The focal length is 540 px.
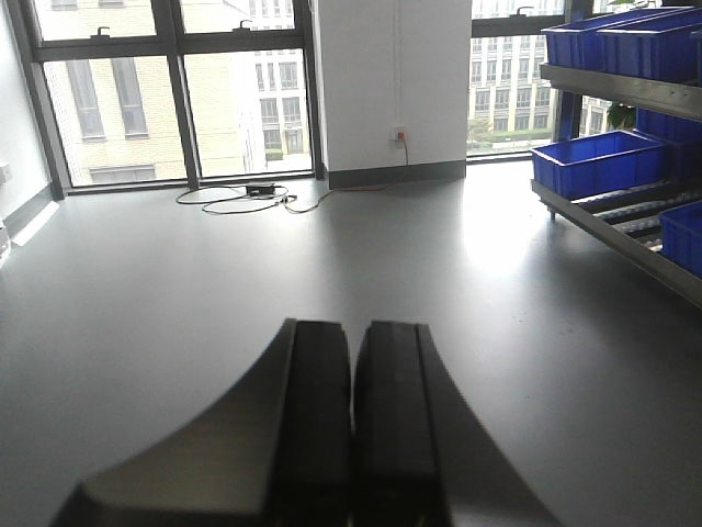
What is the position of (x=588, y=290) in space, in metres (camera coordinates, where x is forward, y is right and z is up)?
(2.002, 0.901, -0.180)

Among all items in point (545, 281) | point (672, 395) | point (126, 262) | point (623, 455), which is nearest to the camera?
point (623, 455)

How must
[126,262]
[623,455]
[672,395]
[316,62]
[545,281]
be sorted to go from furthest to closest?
[316,62], [126,262], [545,281], [672,395], [623,455]

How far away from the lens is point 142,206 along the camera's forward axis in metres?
3.176

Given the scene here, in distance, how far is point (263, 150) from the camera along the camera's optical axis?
11.642 feet

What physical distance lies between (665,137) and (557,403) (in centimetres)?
146.6

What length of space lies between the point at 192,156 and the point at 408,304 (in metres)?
2.000

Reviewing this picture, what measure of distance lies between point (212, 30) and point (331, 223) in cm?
147.0

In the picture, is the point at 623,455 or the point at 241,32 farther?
the point at 241,32

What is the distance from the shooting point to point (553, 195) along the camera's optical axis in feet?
7.843

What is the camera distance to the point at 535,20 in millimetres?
3416

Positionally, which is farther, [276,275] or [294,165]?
[294,165]

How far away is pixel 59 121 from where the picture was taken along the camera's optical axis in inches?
132.12

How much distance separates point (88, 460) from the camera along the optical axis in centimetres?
133.7

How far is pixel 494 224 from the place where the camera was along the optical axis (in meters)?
2.648

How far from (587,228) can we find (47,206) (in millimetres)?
2885

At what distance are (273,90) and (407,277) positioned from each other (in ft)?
5.949

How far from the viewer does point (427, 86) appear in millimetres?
3206

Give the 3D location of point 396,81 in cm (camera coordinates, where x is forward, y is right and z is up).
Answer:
(317.2, 32.3, 92.5)

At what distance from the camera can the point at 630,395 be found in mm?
1453

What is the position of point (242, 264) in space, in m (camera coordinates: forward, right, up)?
(2.363, -0.425, -0.101)

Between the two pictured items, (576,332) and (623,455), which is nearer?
(623,455)

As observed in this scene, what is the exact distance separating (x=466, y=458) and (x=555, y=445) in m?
1.394
